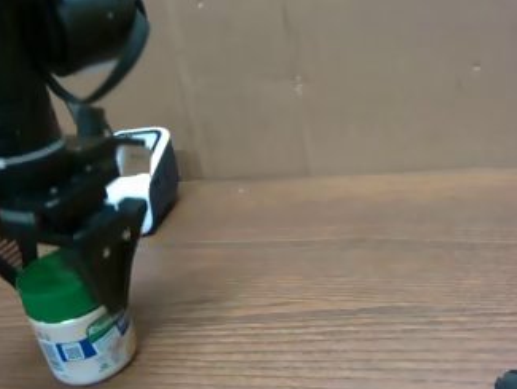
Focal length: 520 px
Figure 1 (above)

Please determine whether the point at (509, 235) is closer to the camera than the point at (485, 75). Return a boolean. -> true
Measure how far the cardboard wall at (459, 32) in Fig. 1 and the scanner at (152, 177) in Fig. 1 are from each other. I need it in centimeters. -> 35.5cm
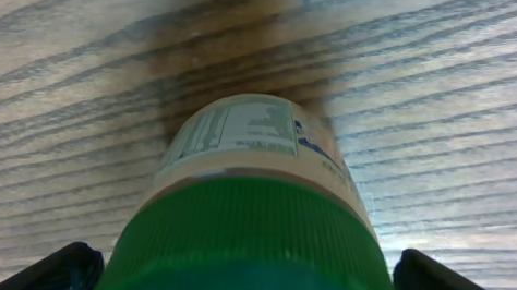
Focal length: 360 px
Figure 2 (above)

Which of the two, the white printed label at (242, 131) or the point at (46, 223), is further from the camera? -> the point at (46, 223)
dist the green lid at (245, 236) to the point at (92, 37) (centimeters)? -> 10.1cm
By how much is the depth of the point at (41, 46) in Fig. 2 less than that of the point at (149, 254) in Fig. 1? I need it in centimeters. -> 41.1cm
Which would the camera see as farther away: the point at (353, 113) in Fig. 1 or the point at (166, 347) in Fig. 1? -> the point at (353, 113) in Fig. 1
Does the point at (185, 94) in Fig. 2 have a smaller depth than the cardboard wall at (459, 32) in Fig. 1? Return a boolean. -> true
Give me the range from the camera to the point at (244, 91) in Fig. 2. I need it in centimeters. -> 13.0cm
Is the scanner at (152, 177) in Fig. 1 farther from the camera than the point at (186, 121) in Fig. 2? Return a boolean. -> true
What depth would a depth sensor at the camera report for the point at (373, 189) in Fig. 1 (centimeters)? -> 58.4cm
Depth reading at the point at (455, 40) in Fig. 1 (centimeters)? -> 53.7cm
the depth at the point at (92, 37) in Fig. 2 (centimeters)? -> 12.4cm
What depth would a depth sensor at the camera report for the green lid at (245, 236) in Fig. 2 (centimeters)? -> 6.2cm
